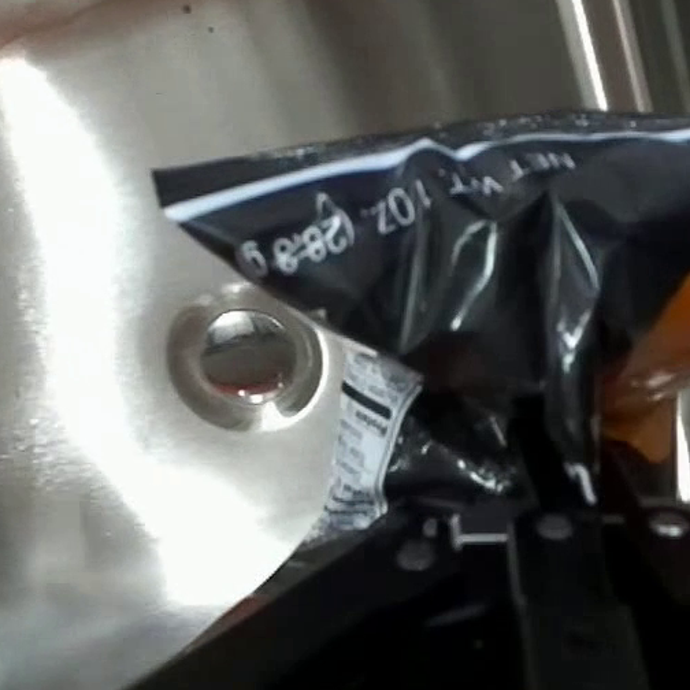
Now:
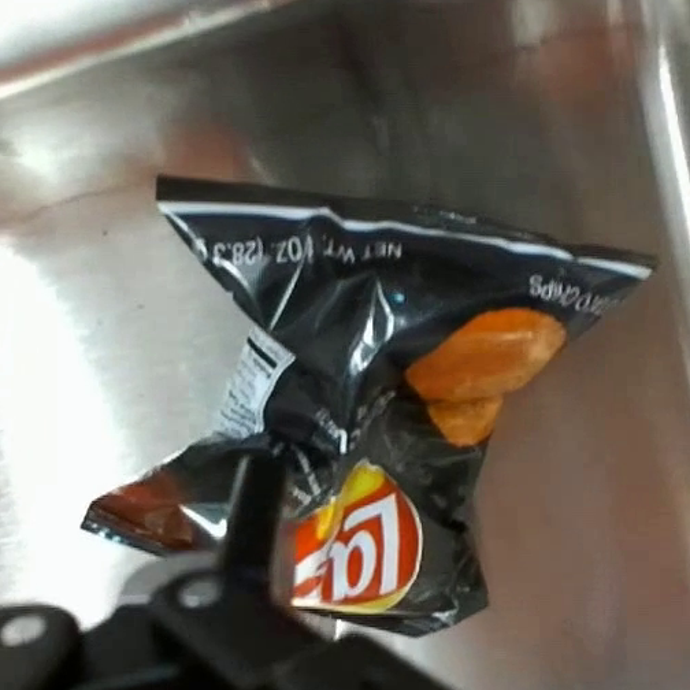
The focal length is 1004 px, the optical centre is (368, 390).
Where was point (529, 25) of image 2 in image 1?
out of view
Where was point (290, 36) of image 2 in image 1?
out of view
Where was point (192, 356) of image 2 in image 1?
[199, 132]
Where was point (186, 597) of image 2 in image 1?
on the gripper
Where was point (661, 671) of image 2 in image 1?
hidden
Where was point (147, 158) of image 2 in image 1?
out of view
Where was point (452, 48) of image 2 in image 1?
out of view
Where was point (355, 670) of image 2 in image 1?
on the gripper
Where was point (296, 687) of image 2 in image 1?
on the gripper
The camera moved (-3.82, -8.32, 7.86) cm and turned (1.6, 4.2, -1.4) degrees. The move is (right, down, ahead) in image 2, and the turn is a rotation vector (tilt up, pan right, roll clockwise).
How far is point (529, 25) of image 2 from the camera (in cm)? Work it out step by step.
Match in image 1: out of view, so can't triangulate
Estimated depth ≈ 27.4 cm
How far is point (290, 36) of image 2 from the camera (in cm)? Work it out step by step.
Match in image 1: out of view, so can't triangulate
Estimated depth ≈ 28.1 cm
